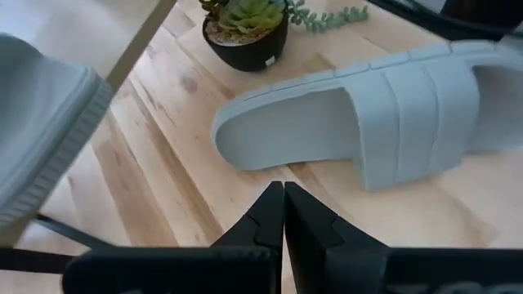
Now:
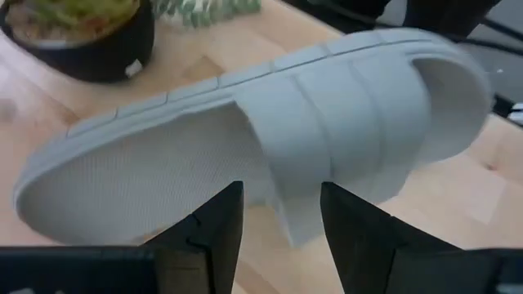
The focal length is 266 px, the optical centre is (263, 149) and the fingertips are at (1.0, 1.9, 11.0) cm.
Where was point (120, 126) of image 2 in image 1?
[273, 95]
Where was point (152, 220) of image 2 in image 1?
[285, 157]
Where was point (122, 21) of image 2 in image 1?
[271, 30]
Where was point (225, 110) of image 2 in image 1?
[336, 92]
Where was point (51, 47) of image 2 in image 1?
[230, 46]
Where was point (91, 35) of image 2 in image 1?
[252, 39]
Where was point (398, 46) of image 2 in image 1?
[463, 56]
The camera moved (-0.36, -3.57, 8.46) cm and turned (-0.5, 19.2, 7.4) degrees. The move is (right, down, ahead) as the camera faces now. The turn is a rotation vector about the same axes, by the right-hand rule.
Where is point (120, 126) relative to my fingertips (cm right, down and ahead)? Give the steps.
Same point in image 1: (273, 95)
Lens distortion: small
With the camera's turn undone = (273, 95) rotated by (0.5, -19.2, -7.4) degrees = (174, 95)
Shift in x = 174 - 120 = 54 px
Pixels from centre = 174 - 263 = -89 px
Depth = (focal length * move right - pixels from centre * move ahead) / shift = (266 * (-0.36) - (-89) * 8.46) / 54 = (-95.76 - (-752.94)) / 54 = 657.18 / 54 = 12.2 cm
Right of the camera = (x - centre x) * depth / focal length = (120 - 263) * 12.2 / 266 = -6.6 cm
Down from the camera = (y - centre y) * depth / focal length = (126 - 149) * 12.2 / 266 = -1.1 cm
Offset = (right, down, depth) - fingertips = (-6.6, -1.1, 12.2) - (1.0, 1.9, 11.0) = (-7.6, -3.0, 1.2) cm
Between the fingers? no
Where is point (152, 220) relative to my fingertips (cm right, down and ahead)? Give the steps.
Same point in image 1: (285, 157)
Lens distortion: small
With the camera's turn undone = (285, 157) rotated by (0.5, -19.2, -7.4) degrees = (195, 158)
Shift in y = 158 - 220 = -62 px
Pixels from centre = 158 - 149 = 9 px
Depth = (focal length * move down - pixels from centre * move ahead) / shift = (266 * (-3.57) - 9 * 8.46) / (-62) = (-949.62 - 76.14) / (-62) = -1025.76 / (-62) = 16.5 cm
Right of the camera = (x - centre x) * depth / focal length = (152 - 263) * 16.5 / 266 = -6.9 cm
Down from the camera = (y - centre y) * depth / focal length = (220 - 149) * 16.5 / 266 = 4.4 cm
Offset = (right, down, depth) - fingertips = (-6.9, 4.4, 16.5) - (1.0, 1.9, 11.0) = (-7.9, 2.5, 5.5) cm
Between the fingers? no
